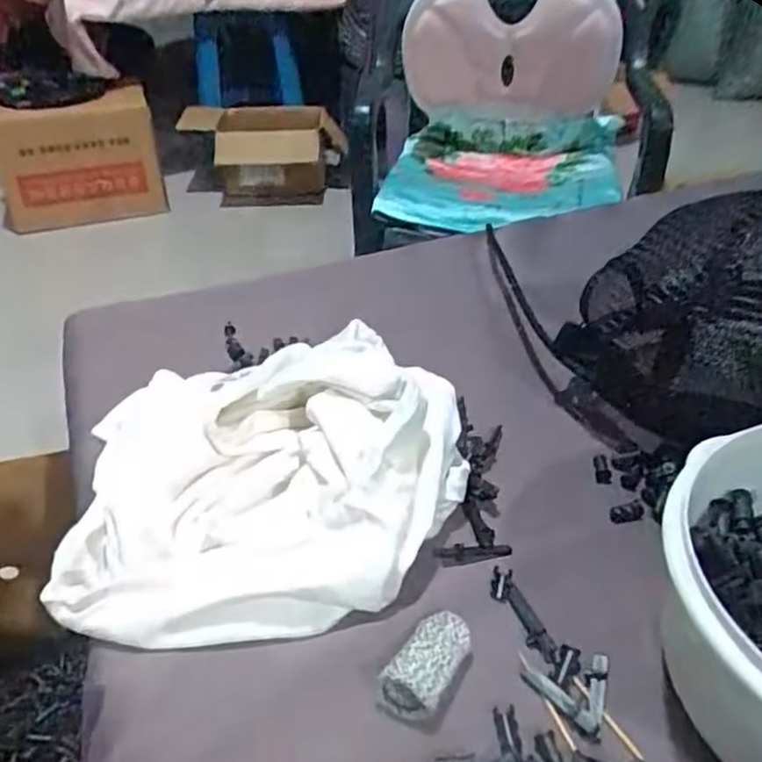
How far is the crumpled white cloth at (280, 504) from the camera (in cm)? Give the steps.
Opposite edges: (40, 593), (467, 485)
True span ≈ 23.2 cm
Span in pixels = sqrt((467 - 40)^2 + (593 - 485)^2) = 440 px
Focal length ≈ 700 px
Distance from the camera = focal length * true span / span in pixels = 700 * 23.2 / 440 = 36.9 cm
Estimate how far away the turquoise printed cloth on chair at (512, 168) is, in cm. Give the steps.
Opposite edges: (374, 196), (622, 193)
True span ≈ 38.6 cm
Span in pixels = sqrt((622 - 374)^2 + (196 - 193)^2) = 248 px
Distance from the camera = focal length * true span / span in pixels = 700 * 38.6 / 248 = 109.0 cm
